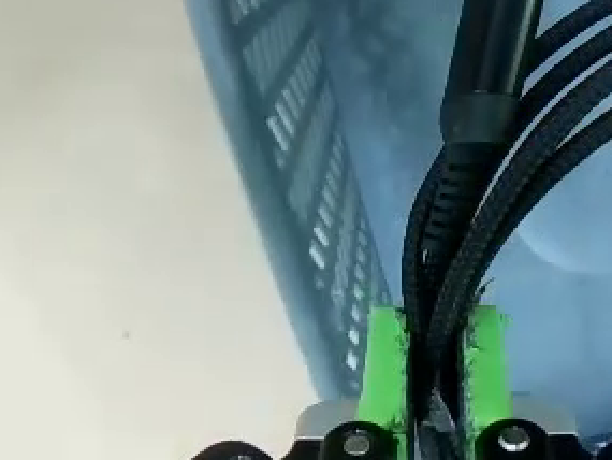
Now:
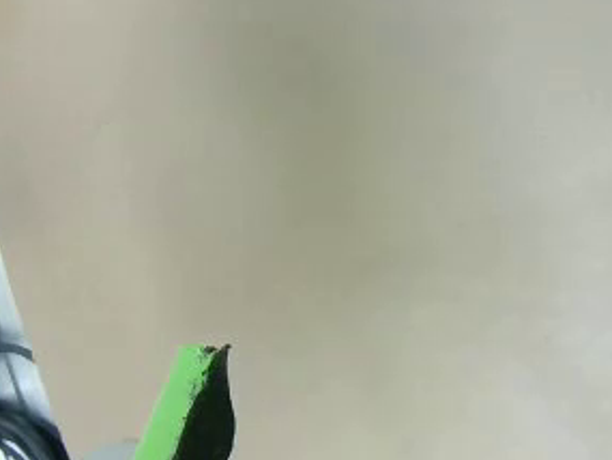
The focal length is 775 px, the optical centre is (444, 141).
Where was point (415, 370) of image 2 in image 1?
out of view
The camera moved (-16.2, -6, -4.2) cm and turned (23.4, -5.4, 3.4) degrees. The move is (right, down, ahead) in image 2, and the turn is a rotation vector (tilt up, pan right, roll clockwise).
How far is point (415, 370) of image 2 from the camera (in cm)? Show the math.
In image 1: out of view, so can't triangulate
Depth ≈ 32.2 cm
